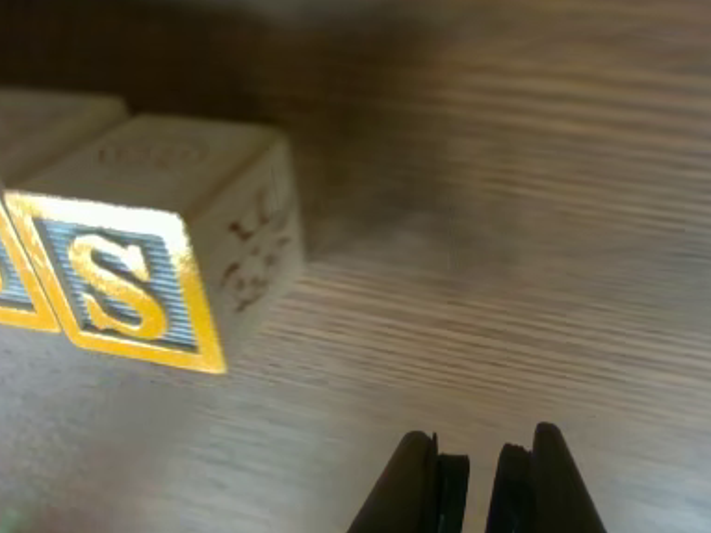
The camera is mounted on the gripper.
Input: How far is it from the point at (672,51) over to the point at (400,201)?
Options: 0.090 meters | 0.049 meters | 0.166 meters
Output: 0.049 meters
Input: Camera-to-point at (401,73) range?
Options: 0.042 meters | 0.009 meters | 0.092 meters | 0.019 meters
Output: 0.092 meters
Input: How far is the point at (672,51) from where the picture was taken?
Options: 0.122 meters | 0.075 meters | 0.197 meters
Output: 0.075 meters
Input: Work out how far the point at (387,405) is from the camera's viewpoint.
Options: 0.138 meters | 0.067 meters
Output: 0.138 meters
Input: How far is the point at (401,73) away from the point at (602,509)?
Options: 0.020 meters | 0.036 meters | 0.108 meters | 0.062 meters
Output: 0.108 meters
